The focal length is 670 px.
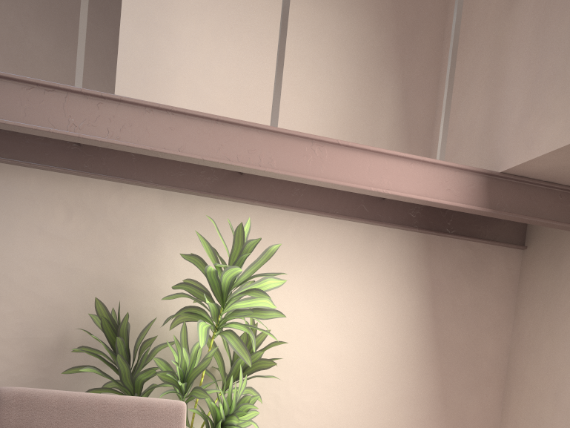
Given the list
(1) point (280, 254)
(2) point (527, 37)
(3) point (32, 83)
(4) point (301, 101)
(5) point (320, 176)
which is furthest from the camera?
(4) point (301, 101)

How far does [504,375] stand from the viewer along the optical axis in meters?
4.29

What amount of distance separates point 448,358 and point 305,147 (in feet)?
5.64

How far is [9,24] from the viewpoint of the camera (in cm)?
564

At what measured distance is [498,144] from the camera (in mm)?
3714

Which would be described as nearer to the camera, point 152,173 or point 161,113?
point 161,113

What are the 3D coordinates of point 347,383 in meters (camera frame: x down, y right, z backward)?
(1.00, 0.38, -4.00)

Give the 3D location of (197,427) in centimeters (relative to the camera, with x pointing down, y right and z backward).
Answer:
(119, -51, -371)

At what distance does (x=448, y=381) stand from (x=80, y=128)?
2.59 meters

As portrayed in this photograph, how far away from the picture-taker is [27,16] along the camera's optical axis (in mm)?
5685

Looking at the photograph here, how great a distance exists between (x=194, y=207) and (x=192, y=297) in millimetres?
720

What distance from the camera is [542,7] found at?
3.60 meters

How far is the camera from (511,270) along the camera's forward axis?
4.41 m

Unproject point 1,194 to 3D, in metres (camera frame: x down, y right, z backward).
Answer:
(-0.09, -1.47, -3.67)

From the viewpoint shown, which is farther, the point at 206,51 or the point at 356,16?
the point at 356,16

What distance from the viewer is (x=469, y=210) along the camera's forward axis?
11.8 feet

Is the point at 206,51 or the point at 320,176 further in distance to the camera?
the point at 206,51

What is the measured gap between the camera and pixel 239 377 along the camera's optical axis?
10.8 ft

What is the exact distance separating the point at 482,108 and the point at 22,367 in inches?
112

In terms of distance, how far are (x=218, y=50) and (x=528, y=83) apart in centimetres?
171

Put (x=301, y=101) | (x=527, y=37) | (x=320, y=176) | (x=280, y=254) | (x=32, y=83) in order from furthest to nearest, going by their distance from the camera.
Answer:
(x=301, y=101) → (x=280, y=254) → (x=527, y=37) → (x=320, y=176) → (x=32, y=83)

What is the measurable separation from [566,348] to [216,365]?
2.02 meters

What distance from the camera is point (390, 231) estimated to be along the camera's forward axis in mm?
4227
